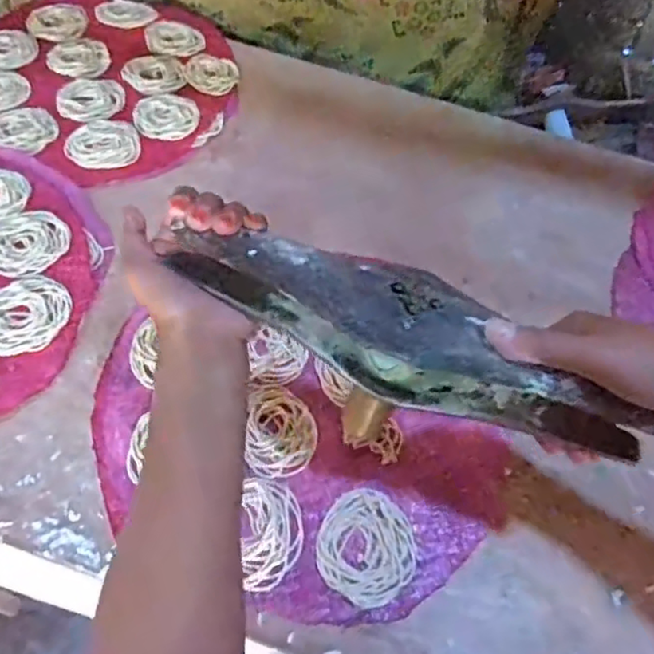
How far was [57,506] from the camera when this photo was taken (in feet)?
1.62

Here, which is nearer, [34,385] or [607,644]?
[607,644]

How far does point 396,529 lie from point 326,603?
0.243 ft

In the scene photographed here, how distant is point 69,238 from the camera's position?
2.024 feet

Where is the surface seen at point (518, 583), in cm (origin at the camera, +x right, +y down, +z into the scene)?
(14.6, 19.5, 49.5)

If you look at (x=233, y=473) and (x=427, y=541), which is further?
(x=427, y=541)

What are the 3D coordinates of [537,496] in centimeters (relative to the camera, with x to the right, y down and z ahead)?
(17.4, 13.9, 52.8)

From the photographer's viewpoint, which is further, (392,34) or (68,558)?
(392,34)

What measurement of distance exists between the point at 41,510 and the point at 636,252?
2.038ft

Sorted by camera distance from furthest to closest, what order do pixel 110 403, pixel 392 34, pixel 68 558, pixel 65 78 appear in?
pixel 392 34 → pixel 65 78 → pixel 110 403 → pixel 68 558

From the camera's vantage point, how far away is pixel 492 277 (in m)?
0.65

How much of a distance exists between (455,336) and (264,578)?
0.24 metres

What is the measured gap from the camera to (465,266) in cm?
66.6

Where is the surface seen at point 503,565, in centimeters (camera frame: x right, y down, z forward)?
(13.7, 18.4, 50.0)

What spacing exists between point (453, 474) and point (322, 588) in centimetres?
13.8

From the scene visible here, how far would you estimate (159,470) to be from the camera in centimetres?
38.1

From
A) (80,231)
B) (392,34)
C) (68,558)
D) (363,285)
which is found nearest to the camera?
(363,285)

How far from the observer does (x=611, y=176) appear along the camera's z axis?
751 mm

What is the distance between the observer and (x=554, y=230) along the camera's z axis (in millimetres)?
707

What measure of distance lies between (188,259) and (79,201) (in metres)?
0.28

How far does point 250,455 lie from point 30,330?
22.7 centimetres

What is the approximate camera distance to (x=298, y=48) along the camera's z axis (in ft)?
2.98

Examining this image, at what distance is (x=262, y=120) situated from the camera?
72.8cm
